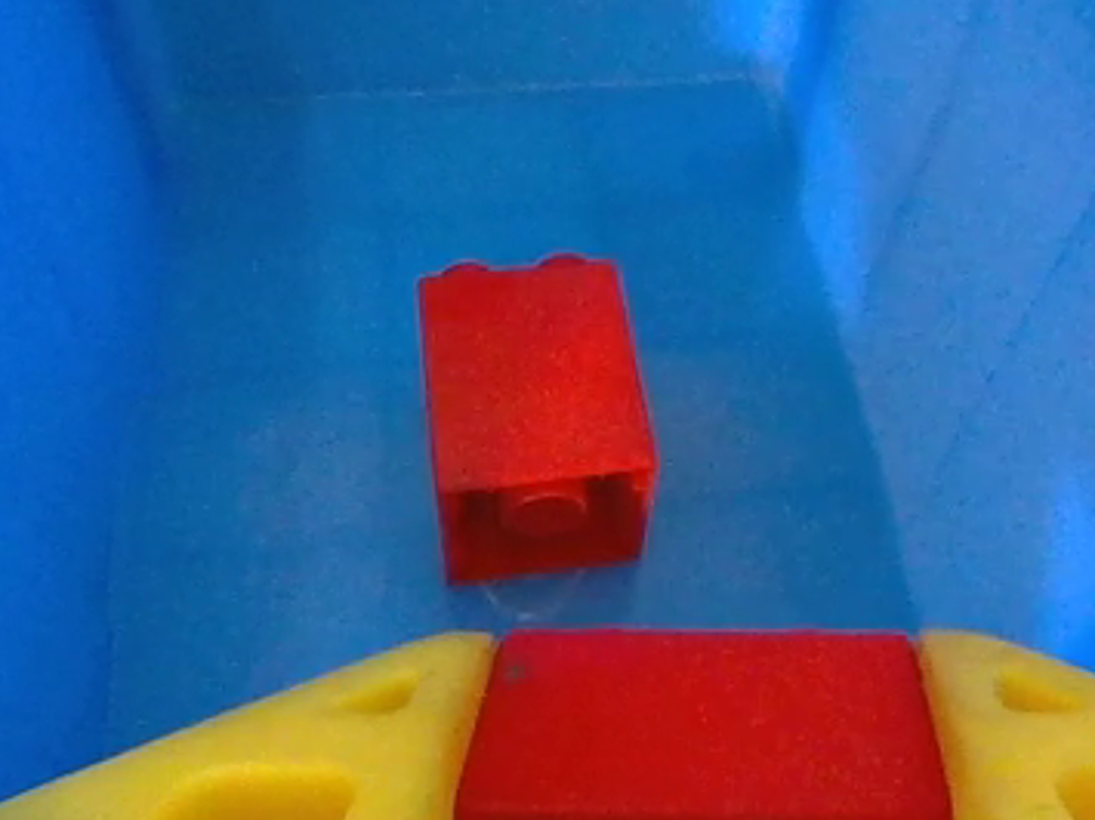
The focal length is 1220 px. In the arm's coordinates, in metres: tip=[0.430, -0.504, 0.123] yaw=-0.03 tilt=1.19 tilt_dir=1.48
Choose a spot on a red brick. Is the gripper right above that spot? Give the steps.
Red brick: pixel (704, 818)
Going straight down, the gripper lands at: (701, 708)
Error right in the picture ≈ -0.003 m
Error up in the picture ≈ -0.013 m
Picture right, in the arm's axes = (cos(yaw), sin(yaw)) = (cos(-0.03), sin(-0.03)) = (1.000, -0.030)
Picture up, in the arm's axes = (-sin(yaw), cos(yaw)) = (0.030, 1.000)
Move = error right × picture right + error up × picture up = -0.003 × (1.000, -0.030) + (-0.013) × (0.030, 1.000) = (-0.003, -0.013) m
New position = tip + move = (0.430, -0.504) + (-0.003, -0.013) = (0.427, -0.517) m
Length of the move = √((-0.003)² + (-0.013)²) = 0.013 m
Lined up (within 0.02 m)? 0.013 < 0.02, so yes
